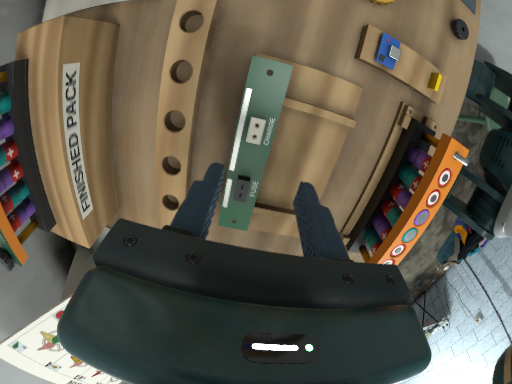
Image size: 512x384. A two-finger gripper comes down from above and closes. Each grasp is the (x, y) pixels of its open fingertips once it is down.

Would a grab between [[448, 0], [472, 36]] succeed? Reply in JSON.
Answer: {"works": false, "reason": "misses"}

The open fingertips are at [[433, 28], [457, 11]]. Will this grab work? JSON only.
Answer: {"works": false, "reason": "slips"}

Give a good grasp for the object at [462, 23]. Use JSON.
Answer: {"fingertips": [[451, 10], [461, 48]]}

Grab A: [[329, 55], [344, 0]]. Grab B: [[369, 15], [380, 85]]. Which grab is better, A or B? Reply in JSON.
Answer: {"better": "B", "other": "misses"}

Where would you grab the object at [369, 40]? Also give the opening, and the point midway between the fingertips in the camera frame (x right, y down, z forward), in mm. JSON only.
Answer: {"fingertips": [[398, 92], [412, 42]], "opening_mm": 59, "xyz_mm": [148, -124, 145]}

